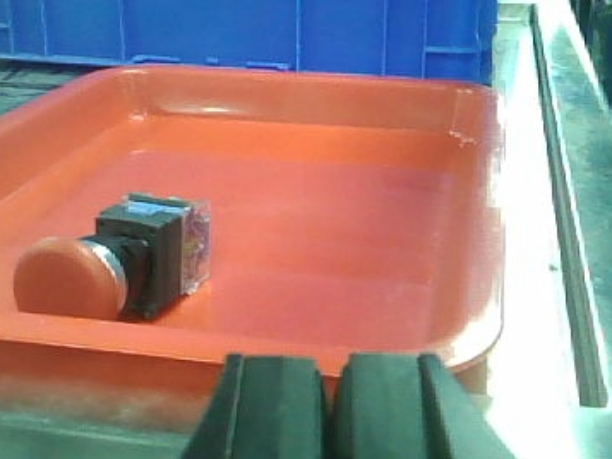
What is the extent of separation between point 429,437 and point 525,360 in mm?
187

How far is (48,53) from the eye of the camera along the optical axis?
671mm

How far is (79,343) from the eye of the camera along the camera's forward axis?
0.763ft

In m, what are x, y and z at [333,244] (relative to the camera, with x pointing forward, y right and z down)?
(0.375, 0.012, 0.006)

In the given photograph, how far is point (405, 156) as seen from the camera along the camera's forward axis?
483 mm

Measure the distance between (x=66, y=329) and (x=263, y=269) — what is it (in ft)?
0.41

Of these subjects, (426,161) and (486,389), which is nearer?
(486,389)

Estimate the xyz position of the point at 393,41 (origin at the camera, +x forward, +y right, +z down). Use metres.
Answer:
(0.605, 0.063, -0.136)

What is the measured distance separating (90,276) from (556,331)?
156 mm

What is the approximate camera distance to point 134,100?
54.8 centimetres

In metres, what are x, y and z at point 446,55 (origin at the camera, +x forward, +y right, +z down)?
(0.598, 0.100, -0.125)

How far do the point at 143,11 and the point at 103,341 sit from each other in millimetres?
460

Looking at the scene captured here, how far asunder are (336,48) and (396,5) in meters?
0.05

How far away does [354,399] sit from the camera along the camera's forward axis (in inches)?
3.91

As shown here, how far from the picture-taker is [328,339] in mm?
302

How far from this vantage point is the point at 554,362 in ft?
0.89

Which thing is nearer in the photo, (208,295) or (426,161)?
(208,295)

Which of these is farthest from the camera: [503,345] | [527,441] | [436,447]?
[503,345]

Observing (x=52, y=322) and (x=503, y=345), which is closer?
(x=52, y=322)

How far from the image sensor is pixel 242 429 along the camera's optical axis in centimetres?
9.6

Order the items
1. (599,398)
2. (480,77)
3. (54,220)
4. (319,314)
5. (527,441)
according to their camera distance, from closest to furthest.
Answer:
(527,441) < (599,398) < (319,314) < (54,220) < (480,77)

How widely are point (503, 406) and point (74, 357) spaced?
118mm

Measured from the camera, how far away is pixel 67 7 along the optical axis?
65.4cm
